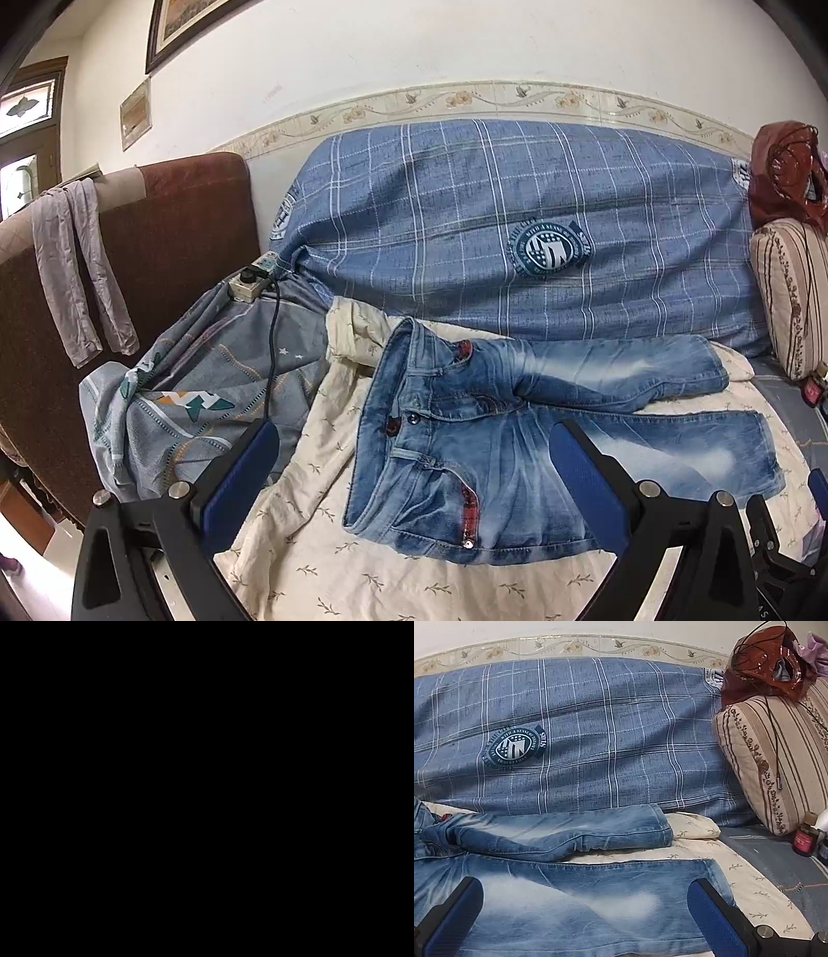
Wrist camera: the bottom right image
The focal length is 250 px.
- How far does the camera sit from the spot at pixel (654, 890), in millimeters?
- 299 millimeters
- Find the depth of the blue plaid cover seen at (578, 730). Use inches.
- 22.8 inches
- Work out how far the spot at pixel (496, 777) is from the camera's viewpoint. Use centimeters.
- 52.3 centimeters
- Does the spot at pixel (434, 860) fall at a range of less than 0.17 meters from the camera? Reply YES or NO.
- NO
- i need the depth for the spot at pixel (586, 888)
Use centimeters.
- 30.9 centimeters
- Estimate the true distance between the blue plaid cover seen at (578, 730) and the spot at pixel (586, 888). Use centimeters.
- 38.9 centimeters
